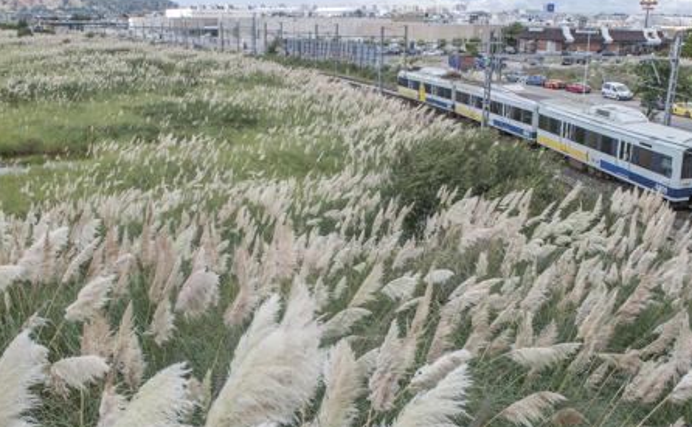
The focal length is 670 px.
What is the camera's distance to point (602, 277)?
5.18m

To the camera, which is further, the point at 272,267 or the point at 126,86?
the point at 126,86

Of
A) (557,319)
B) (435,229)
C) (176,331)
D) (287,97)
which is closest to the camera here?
(176,331)

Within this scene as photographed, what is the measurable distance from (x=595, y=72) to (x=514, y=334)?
59.4 meters

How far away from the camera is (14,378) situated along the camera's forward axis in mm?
1882

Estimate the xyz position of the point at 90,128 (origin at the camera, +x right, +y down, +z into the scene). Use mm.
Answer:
(-7059, -2357, 18616)

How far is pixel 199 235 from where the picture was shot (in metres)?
7.18

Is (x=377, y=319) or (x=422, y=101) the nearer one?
(x=377, y=319)

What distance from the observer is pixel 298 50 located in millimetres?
61910

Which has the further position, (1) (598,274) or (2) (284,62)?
(2) (284,62)

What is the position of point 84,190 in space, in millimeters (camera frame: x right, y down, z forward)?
(-3879, -343, 9969)

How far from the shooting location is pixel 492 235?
6.24 metres

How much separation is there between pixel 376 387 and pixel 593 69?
64435 millimetres

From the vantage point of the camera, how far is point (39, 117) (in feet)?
65.4

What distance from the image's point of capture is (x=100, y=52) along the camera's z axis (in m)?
44.9

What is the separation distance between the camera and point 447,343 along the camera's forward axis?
3.34 m

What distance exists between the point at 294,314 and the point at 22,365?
2.98ft

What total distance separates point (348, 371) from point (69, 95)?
25.4 m

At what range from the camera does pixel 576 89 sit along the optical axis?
46765 mm

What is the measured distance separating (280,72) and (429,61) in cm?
3161

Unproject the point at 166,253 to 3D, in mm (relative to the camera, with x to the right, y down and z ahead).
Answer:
(-1031, 233, 3852)

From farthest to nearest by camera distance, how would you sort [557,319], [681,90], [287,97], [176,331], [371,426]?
[681,90], [287,97], [557,319], [176,331], [371,426]

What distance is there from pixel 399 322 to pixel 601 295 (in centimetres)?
143
